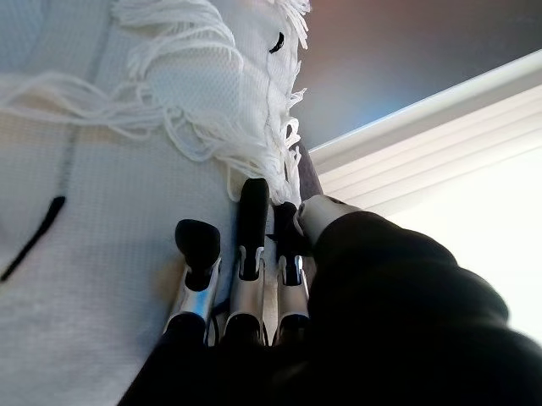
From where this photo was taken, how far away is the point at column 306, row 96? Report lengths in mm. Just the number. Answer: 835
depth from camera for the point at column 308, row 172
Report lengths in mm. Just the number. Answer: 657
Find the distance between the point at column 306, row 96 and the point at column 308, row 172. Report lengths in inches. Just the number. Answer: 12.8
